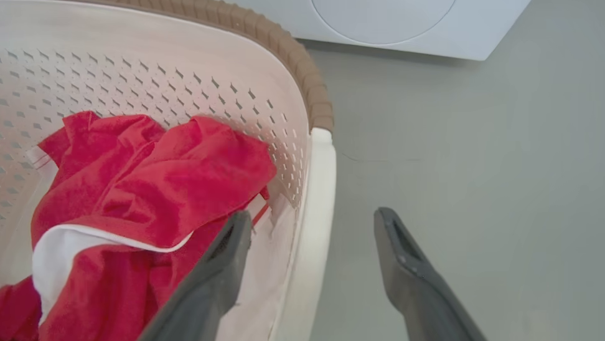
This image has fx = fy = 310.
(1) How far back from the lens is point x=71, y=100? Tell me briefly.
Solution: The z-distance from the camera to point x=71, y=100 is 243 millimetres.
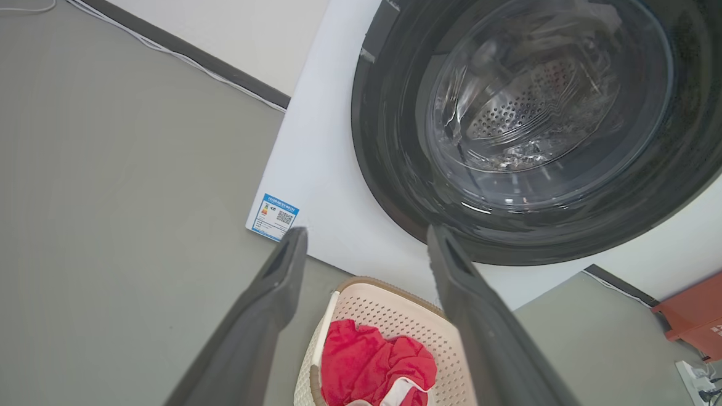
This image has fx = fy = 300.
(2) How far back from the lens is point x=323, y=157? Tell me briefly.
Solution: The z-distance from the camera to point x=323, y=157 is 511 millimetres.
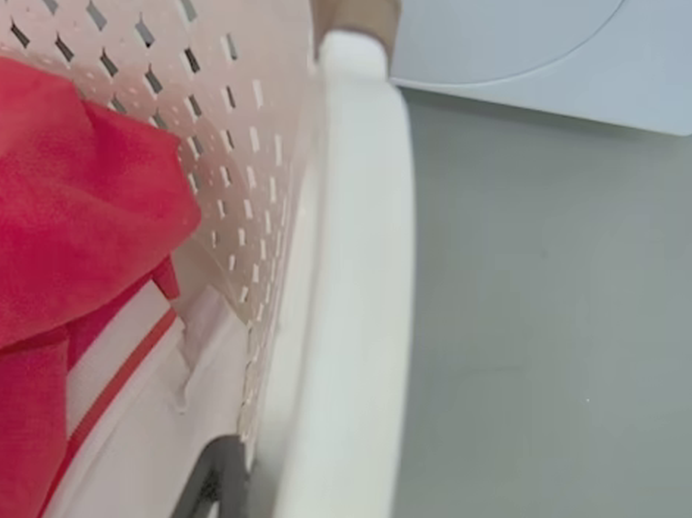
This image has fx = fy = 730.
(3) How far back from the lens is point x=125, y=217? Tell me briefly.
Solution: The z-distance from the camera to point x=125, y=217 is 189 millimetres.
